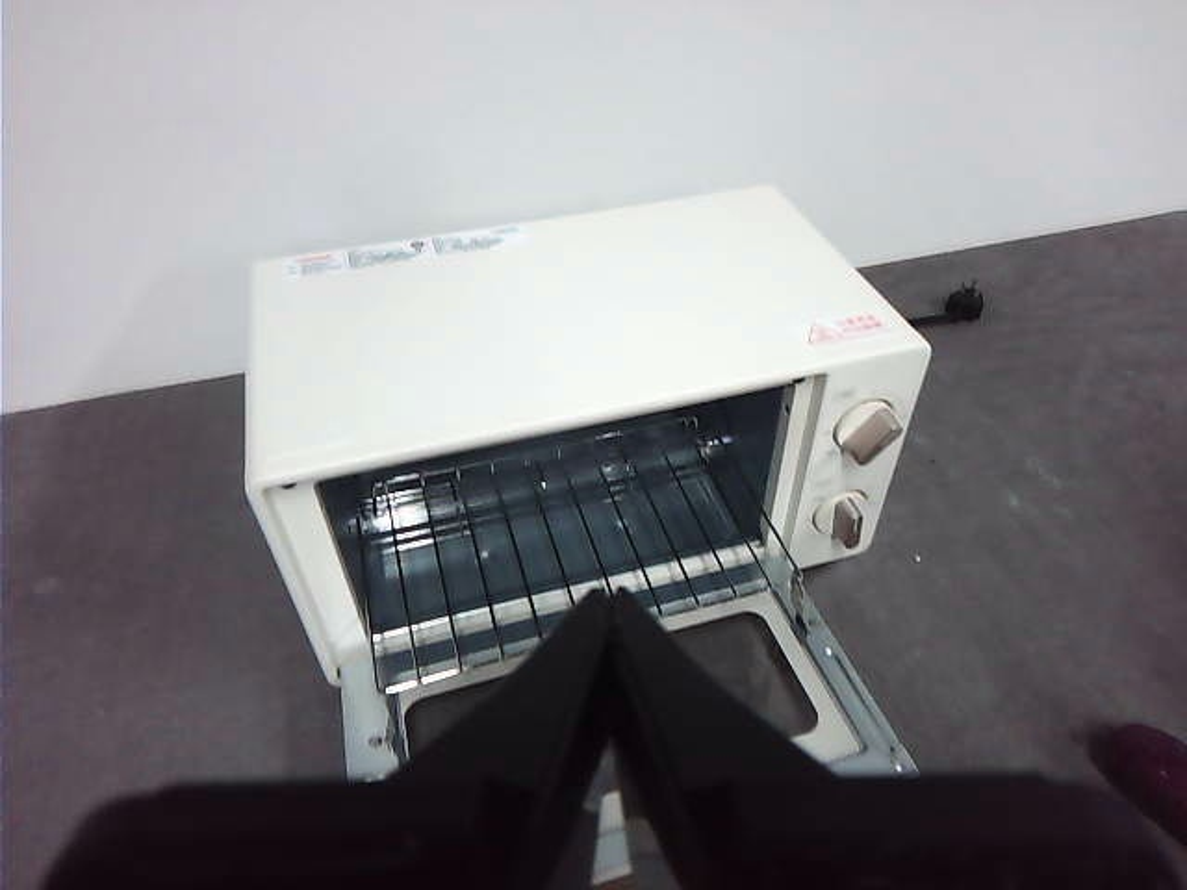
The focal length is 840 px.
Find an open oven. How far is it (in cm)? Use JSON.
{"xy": [559, 314], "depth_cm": 47.9}
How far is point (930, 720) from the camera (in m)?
0.52
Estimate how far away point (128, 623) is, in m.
0.58
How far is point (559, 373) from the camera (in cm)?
43.6
